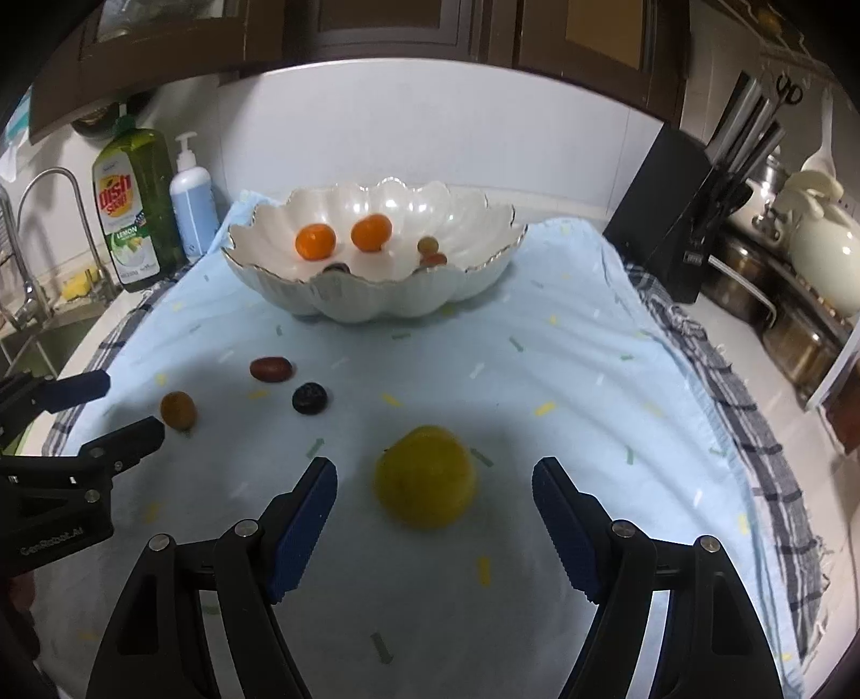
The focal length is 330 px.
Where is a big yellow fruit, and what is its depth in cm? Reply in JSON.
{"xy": [425, 476], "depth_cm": 13.2}
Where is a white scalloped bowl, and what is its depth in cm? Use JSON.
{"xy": [476, 234], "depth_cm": 33.3}
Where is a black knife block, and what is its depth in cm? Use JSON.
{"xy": [664, 227], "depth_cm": 31.5}
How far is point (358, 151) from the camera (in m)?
0.361
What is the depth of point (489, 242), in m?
0.310
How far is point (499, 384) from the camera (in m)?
0.223
